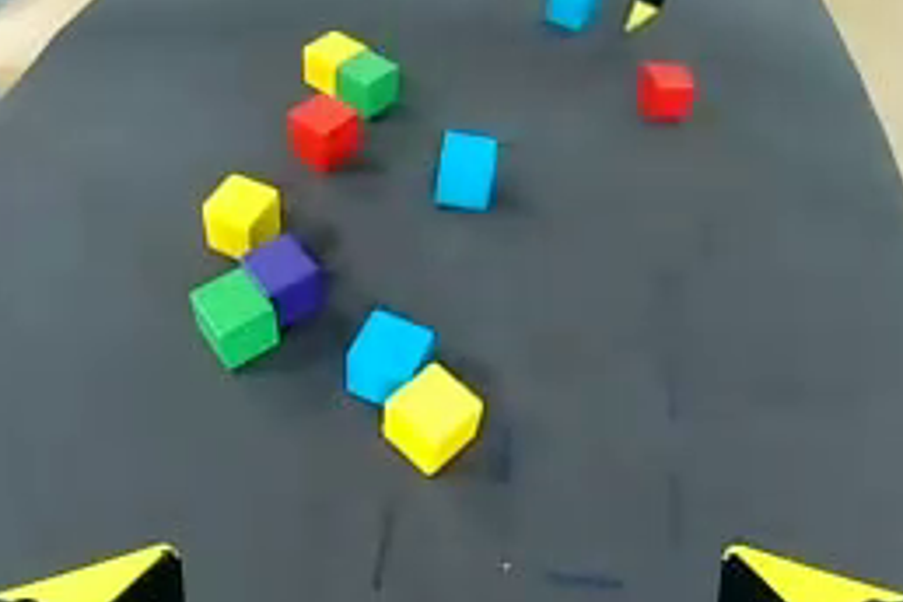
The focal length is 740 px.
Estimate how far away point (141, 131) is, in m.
0.434
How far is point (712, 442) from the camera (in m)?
0.352
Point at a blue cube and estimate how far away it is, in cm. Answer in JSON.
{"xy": [390, 351], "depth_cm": 32.4}
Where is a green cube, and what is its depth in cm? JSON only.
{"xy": [232, 316], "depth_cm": 32.3}
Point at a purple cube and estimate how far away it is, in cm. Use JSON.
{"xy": [288, 274], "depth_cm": 34.1}
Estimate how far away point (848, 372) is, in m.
0.391
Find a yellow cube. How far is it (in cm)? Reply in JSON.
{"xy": [435, 414], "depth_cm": 30.7}
